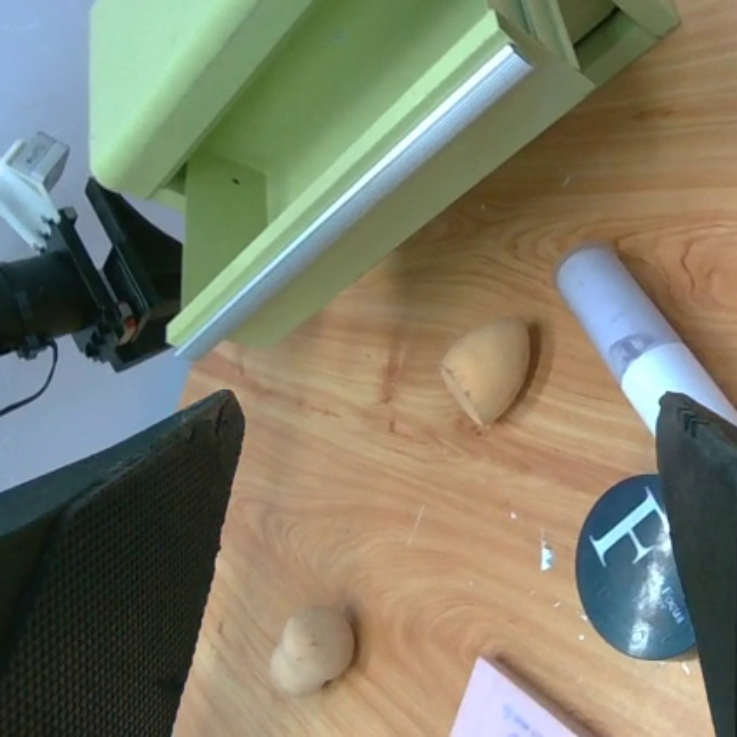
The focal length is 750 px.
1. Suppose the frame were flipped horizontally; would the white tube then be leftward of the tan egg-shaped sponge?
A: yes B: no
A
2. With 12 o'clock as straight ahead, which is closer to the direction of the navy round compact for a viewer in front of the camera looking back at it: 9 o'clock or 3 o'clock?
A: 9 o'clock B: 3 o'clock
A
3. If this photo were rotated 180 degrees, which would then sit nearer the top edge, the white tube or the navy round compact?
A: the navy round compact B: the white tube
A
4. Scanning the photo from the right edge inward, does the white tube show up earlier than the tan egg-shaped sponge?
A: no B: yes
B
